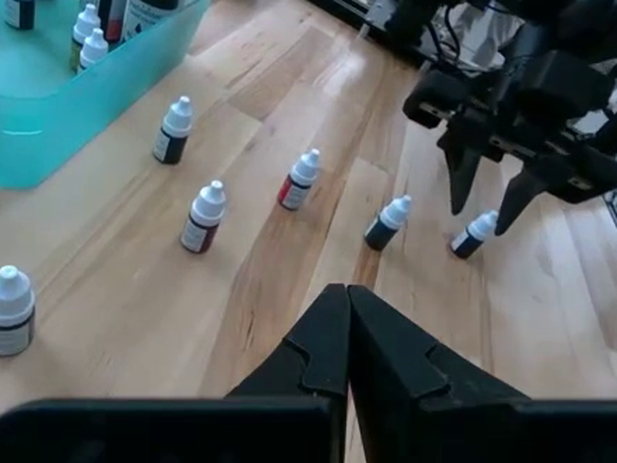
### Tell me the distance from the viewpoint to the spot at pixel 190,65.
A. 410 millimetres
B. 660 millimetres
A. 410 millimetres

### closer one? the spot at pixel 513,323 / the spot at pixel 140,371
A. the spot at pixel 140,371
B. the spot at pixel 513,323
A. the spot at pixel 140,371

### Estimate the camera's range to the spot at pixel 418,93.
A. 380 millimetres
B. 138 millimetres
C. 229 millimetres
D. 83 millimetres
A. 380 millimetres

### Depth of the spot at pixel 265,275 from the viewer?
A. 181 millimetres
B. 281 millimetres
B. 281 millimetres

